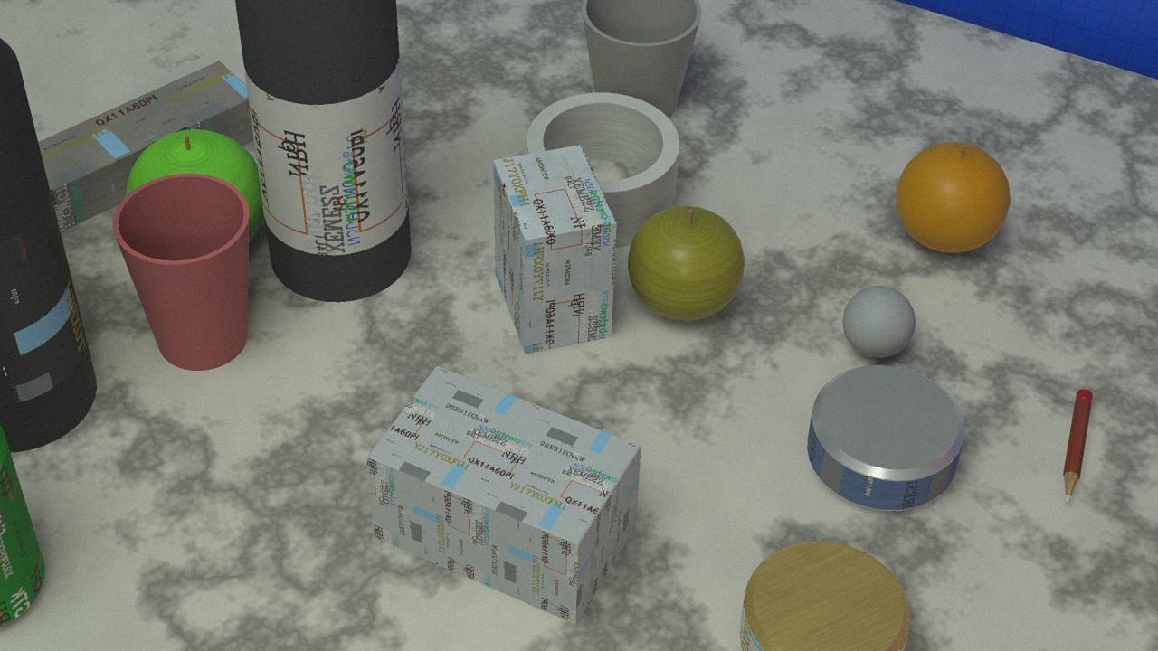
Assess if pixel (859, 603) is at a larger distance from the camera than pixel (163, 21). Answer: no
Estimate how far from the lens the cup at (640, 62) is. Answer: approx. 121.2 cm
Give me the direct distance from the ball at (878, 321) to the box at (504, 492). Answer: approx. 26.8 cm
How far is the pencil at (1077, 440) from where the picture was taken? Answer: approx. 106.6 cm
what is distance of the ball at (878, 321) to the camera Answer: approx. 109.0 cm
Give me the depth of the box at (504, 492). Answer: approx. 95.4 cm
